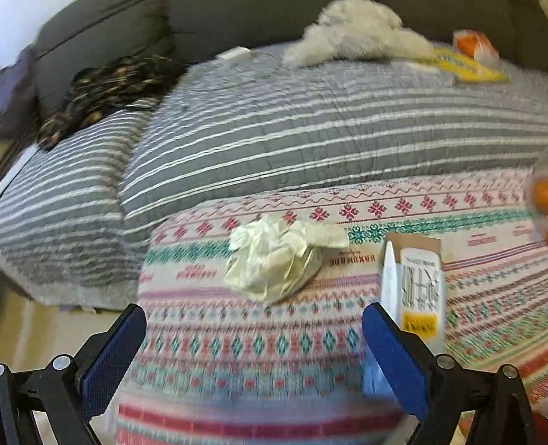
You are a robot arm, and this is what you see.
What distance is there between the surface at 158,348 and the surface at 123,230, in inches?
roughly 7.1 inches
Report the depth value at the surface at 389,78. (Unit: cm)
The surface at 389,78 sits about 31.0 centimeters away.
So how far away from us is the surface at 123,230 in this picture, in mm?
Its depth is about 307 millimeters.
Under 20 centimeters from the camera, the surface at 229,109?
No
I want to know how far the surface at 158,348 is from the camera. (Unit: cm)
Depth: 19.1 centimeters.
